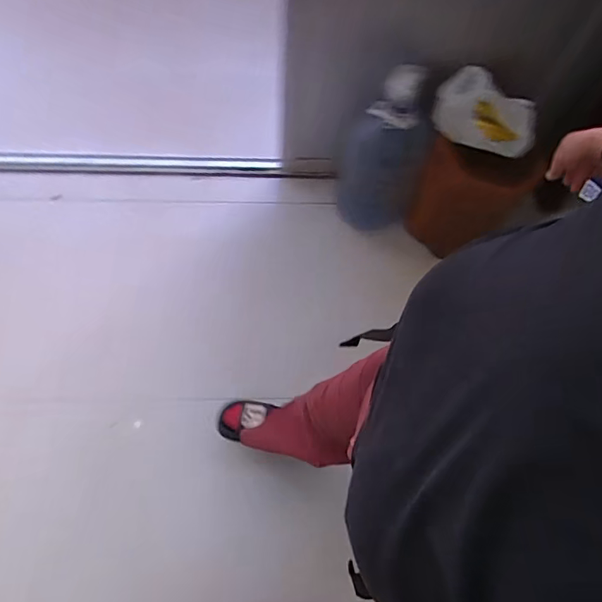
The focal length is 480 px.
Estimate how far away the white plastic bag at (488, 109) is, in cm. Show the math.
Endpoints: (435, 96), (535, 124)
Actual span ≈ 23.9 cm
Apparent span = √((535 − 435)² + (124 − 96)²) = 104 px
Depth = focal length × actual span ÷ apparent span = 480 × 23.9 ÷ 104 = 110.3 cm
